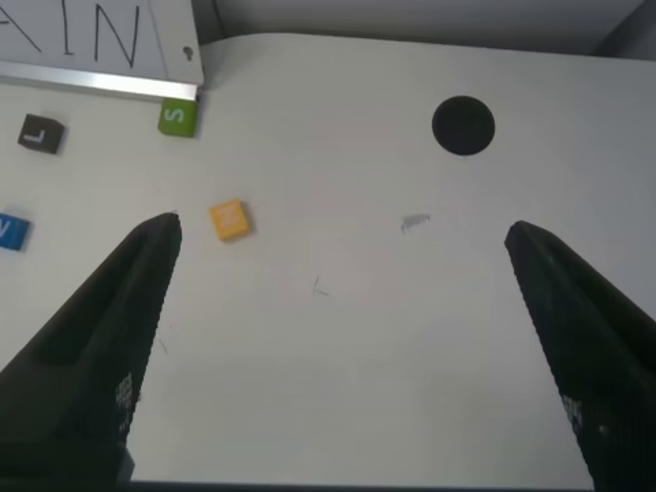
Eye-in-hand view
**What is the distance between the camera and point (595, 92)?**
~43 cm

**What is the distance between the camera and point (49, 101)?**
~42 cm

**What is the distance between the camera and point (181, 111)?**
~40 cm

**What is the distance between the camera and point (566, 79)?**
~43 cm

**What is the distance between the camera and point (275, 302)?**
~40 cm

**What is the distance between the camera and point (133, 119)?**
~42 cm

